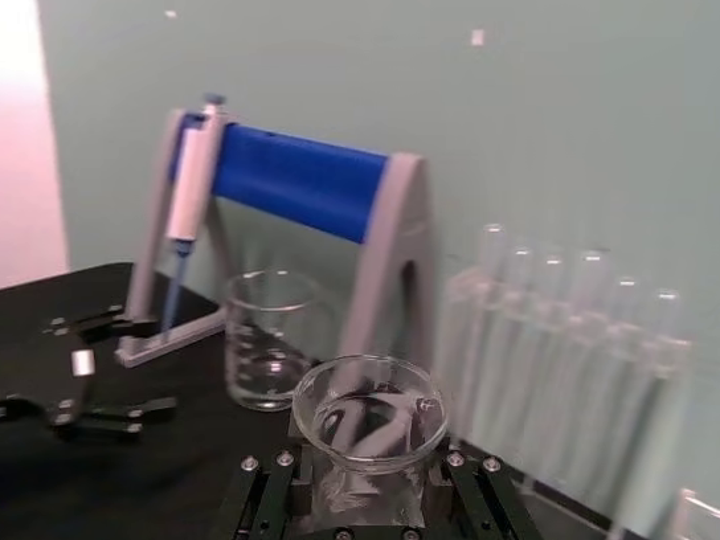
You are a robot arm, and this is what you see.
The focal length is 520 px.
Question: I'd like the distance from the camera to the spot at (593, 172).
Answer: Roughly 0.380m.

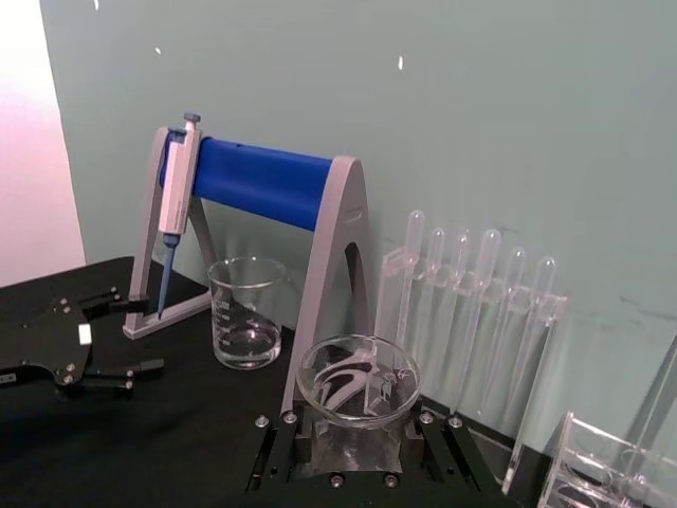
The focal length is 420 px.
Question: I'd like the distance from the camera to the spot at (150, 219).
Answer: Roughly 0.514m.

